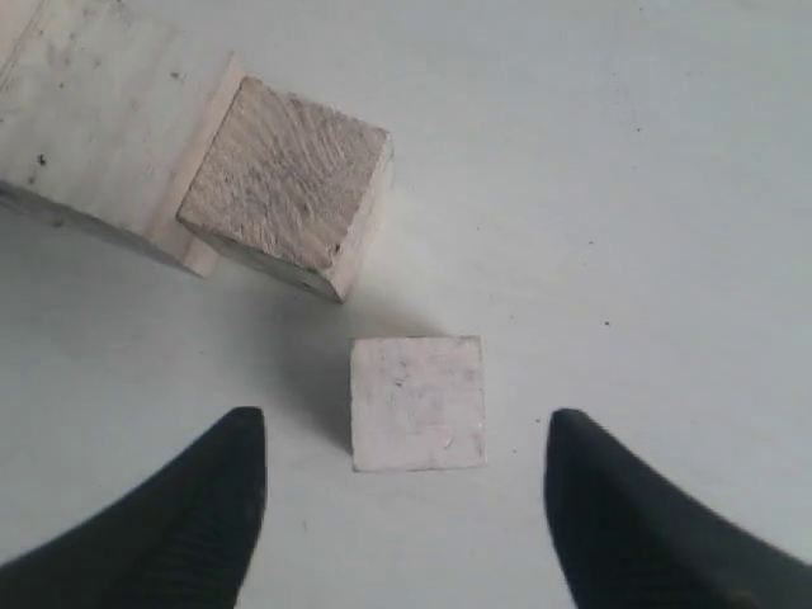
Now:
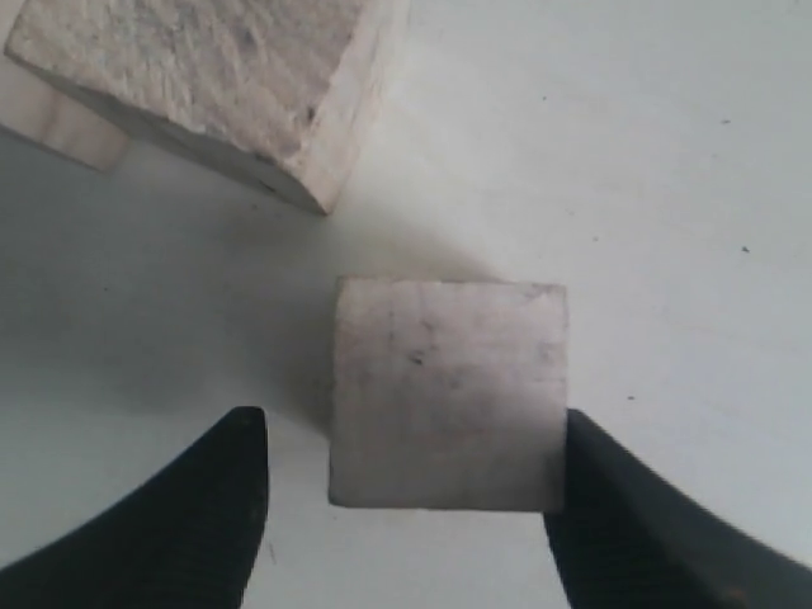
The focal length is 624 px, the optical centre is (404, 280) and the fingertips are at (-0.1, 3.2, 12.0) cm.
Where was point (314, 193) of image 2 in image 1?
[337, 290]
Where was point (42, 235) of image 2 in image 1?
[163, 320]
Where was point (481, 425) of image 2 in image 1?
[437, 418]
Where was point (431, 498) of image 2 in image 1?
[412, 462]
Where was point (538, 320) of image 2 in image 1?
[464, 356]
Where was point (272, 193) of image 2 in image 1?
[309, 290]
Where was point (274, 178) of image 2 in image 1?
[315, 282]
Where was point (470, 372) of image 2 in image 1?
[429, 388]
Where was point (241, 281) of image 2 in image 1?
[287, 346]
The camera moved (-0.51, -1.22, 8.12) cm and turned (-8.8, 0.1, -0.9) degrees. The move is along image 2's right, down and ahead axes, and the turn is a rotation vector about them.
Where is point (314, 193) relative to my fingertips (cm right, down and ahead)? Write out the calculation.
Same point in image 1: (337, 290)
Lens distortion: small
Without the rotation = (337, 290) rotated by (8.8, -0.1, 0.9) degrees = (336, 193)
Disparity in x = 336 - 314 = 22 px
Pixels from centre = 336 - 404 = -68 px
Depth = (focal length × move right - pixels from centre × move ahead) / disparity = (624 × (-0.51) - (-68) × 8.12) / 22 = (-318.24 - (-552.16)) / 22 = 233.92 / 22 = 10.6 cm
Right of the camera = (x - centre x) × depth / focal length = (314 - 404) × 10.6 / 624 = -1.5 cm
Down from the camera = (y - centre y) × depth / focal length = (193 - 280) × 10.6 / 624 = -1.5 cm
Offset = (right, down, depth) - fingertips = (-1.5, -1.5, 10.6) - (-0.1, 3.2, 12.0) = (-1.4, -4.7, -1.4) cm
Between the fingers? no
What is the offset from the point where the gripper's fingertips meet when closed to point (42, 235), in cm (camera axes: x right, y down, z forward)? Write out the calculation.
Same point in image 1: (163, 320)
Lens distortion: small
Without the rotation = (163, 320) rotated by (8.8, -0.1, 0.9) degrees = (161, 220)
Disparity in x = 161 - 42 = 119 px
Pixels from centre = 161 - 404 = -243 px
Depth = (focal length × move right - pixels from centre × move ahead) / disparity = (624 × (-0.51) - (-243) × 8.12) / 119 = (-318.24 - (-1973.16)) / 119 = 1654.92 / 119 = 13.9 cm
Right of the camera = (x - centre x) × depth / focal length = (42 - 404) × 13.9 / 624 = -8.1 cm
Down from the camera = (y - centre y) × depth / focal length = (235 - 280) × 13.9 / 624 = -1.0 cm
Offset = (right, down, depth) - fingertips = (-8.1, -1.0, 13.9) - (-0.1, 3.2, 12.0) = (-8.0, -4.2, 1.9) cm
Between the fingers? no
